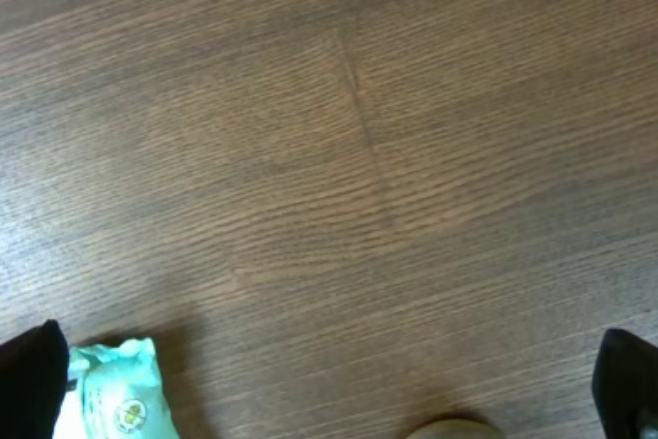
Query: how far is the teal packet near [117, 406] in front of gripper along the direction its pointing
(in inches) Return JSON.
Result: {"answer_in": 3.2}
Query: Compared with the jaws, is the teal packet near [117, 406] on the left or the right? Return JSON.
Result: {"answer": "left"}
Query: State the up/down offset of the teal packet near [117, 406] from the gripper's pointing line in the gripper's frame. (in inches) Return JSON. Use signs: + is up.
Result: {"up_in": -4.3}
